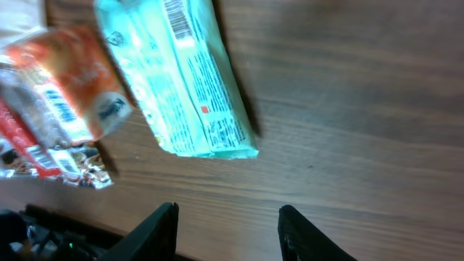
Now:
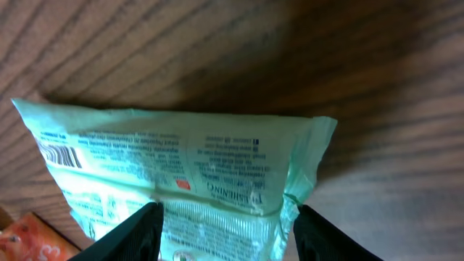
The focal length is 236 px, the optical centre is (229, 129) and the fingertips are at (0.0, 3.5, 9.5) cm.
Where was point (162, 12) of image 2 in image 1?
out of view
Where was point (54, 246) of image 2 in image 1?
[103, 67]
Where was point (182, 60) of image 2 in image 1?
out of view
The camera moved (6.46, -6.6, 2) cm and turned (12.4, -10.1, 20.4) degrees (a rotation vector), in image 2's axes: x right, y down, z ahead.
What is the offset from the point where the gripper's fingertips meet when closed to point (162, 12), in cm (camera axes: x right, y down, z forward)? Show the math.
In image 1: out of view, so can't triangulate
Depth ≈ 8.0 cm
Right of the camera = (x - centre x) · depth / focal length = (162 - 229) · 8.0 / 236 = -2.3 cm
Down from the camera = (y - centre y) · depth / focal length = (12 - 129) · 8.0 / 236 = -4.0 cm
From the fingertips = (right, down, depth) - fingertips = (-2.3, -4.0, 8.0) - (0.0, 3.5, 9.5) = (-2.3, -7.5, -1.5) cm
Between the fingers? no
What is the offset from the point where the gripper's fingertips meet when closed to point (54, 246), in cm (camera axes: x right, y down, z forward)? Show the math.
In image 1: (103, 67)
Lens distortion: small
With the camera's turn undone = (103, 67) rotated by (-12.4, 10.1, -20.4) degrees = (149, 157)
Shift in x = 149 - 54 = 95 px
Pixels from centre = 149 - 229 = -80 px
Depth = (focal length · move right - pixels from centre · move ahead) / shift = (236 · 6.46 - (-80) · 2) / 95 = (1524.56 - (-160)) / 95 = 1684.56 / 95 = 17.7 cm
Right of the camera ≈ -13.3 cm
Down from the camera ≈ 8.9 cm
From the fingertips = (right, down, depth) - fingertips = (-13.3, 8.9, 17.7) - (0.0, 3.5, 9.5) = (-13.3, 5.4, 8.2) cm
Between the fingers? no
